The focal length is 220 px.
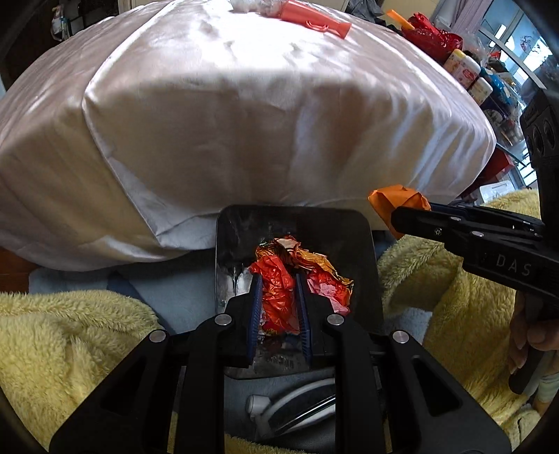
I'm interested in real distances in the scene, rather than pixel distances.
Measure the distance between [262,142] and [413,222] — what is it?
13.1 centimetres

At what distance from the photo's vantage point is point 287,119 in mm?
153

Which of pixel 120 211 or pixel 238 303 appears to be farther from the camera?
pixel 120 211

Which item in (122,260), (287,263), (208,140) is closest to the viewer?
(287,263)

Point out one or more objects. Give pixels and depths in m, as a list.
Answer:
- satin-covered bed (244, 122): 0.147 m
- dark bin (223, 244): 0.224 m

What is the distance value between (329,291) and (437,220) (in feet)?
0.264

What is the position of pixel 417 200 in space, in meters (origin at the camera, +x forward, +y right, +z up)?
(0.136, 0.102, 0.018)

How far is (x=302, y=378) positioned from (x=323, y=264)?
1.248 feet

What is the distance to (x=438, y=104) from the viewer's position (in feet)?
0.561

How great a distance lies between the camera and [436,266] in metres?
0.249

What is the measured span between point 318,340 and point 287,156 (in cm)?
16.2

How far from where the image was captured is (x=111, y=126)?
107mm

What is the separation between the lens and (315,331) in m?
0.074

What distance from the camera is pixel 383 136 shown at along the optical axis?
189 mm

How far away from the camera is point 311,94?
137 mm

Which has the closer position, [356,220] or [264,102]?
[264,102]

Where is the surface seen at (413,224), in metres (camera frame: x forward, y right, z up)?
(0.120, 0.086, 0.001)

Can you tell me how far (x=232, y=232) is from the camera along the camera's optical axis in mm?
233
